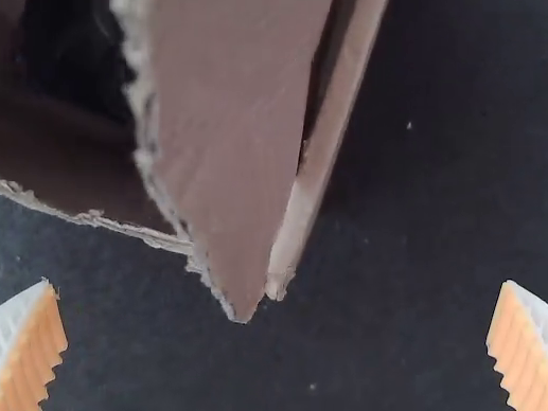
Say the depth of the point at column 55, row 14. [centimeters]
18.9 cm
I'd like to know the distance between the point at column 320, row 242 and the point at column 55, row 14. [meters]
0.131 m
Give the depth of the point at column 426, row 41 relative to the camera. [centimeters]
19.8 cm
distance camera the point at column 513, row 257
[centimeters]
20.8 cm
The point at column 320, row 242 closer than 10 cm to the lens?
No
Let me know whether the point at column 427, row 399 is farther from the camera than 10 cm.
Yes
